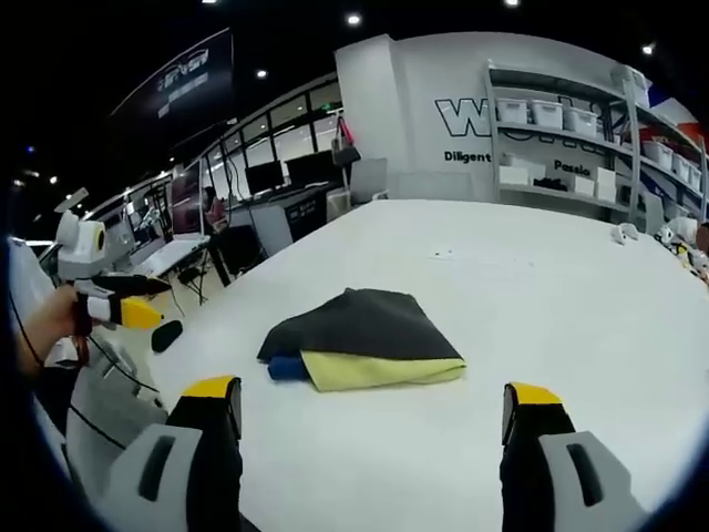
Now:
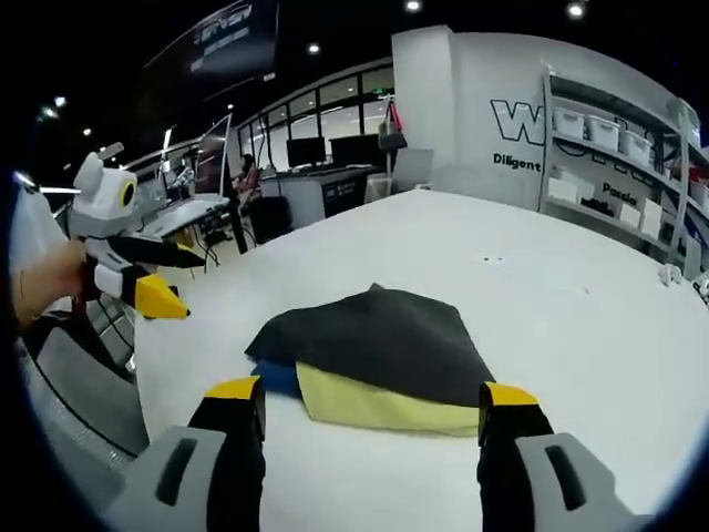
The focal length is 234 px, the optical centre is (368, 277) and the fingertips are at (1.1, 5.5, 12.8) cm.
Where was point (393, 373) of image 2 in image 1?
[374, 345]
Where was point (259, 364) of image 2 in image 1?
[271, 363]
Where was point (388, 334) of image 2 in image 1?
[363, 319]
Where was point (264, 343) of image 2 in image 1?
[271, 346]
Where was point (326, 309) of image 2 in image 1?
[314, 313]
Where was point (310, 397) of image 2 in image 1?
[317, 375]
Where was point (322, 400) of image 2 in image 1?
[326, 376]
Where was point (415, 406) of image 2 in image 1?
[392, 365]
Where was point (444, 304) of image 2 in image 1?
[403, 294]
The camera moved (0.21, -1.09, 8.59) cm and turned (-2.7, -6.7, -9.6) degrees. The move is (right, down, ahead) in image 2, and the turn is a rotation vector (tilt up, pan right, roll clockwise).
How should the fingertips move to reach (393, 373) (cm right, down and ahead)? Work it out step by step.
Match in image 1: (374, 345)
Lens distortion: too large to triangulate
Depth ≈ 18.1 cm
Right of the camera ≈ 2.1 cm
Down from the camera ≈ 7.9 cm
From the fingertips = (right, down, depth) − fingertips = (2.1, 7.9, 18.1) − (1.1, 5.5, 12.8) = (1.0, 2.4, 5.3) cm
If I closed now, would that point be between the fingertips? no
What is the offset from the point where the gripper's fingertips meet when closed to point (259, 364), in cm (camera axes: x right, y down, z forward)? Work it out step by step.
Match in image 1: (271, 363)
Lens distortion: large, but it mostly cancels out here
Without the rotation = (271, 363) rotated by (2.7, 6.7, 9.6) degrees = (292, 333)
Shift in x = 292 − 259 = 33 px
Pixels from centre = 292 − 368 = -76 px
Depth = (focal length × move right − pixels from centre × move ahead) / shift = (234 × 0.21 − (-76) × 8.59) / 33 = (49.14 − (-652.84)) / 33 = 701.98 / 33 = 21.3 cm
Right of the camera ≈ -11.3 cm
Down from the camera ≈ 9.0 cm
From the fingertips = (right, down, depth) − fingertips = (-11.3, 9.0, 21.3) − (1.1, 5.5, 12.8) = (-12.4, 3.5, 8.5) cm
If I closed now, would that point be between the fingertips? no
